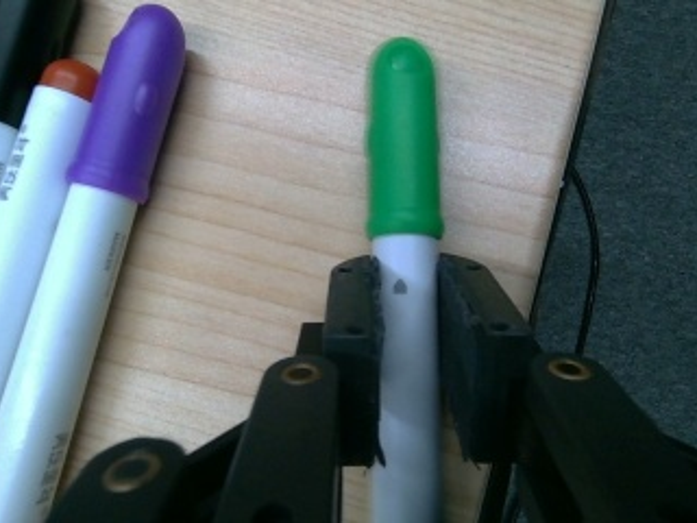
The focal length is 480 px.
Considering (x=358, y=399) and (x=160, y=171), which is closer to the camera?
(x=358, y=399)

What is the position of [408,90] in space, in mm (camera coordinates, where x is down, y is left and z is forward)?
(-35, -12, 95)

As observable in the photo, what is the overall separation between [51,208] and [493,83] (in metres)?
0.111

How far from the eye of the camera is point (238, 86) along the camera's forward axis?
125 mm

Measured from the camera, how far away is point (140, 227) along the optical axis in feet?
0.397

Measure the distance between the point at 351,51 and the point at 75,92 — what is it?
0.223 ft

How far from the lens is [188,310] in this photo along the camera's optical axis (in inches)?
4.61

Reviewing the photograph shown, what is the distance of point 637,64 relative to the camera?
77.6 centimetres

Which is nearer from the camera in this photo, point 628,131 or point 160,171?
point 160,171

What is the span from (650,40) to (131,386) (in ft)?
3.156

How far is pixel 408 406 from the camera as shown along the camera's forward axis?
0.085 m

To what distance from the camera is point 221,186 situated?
121mm

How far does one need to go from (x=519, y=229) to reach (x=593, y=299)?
0.711 meters

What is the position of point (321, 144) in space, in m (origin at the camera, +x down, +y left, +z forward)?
(-0.030, 0.007, 0.121)

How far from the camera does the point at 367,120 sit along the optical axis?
0.121 metres

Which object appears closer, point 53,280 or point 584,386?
point 584,386

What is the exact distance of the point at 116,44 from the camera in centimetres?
11.3

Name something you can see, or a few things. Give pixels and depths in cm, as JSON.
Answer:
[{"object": "green-capped marker", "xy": [401, 153], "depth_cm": 8.9}]
